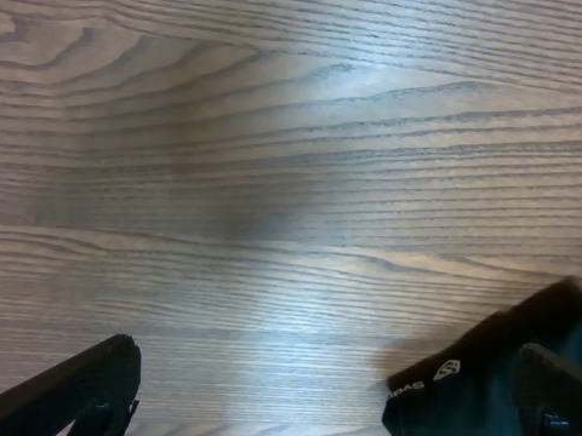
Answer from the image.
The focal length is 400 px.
Looking through the camera, the shirt @ x=486, y=362 is about 286 millimeters away.
As the crow flies, the shirt @ x=486, y=362 to the spot at pixel x=429, y=206 is 132 millimeters.
From the camera's viewpoint, the closer of the spot at pixel x=121, y=89 and the spot at pixel x=414, y=297 is the spot at pixel x=121, y=89.
A string stretched from the spot at pixel x=437, y=40 to the spot at pixel x=414, y=297 would measure 177 millimeters.
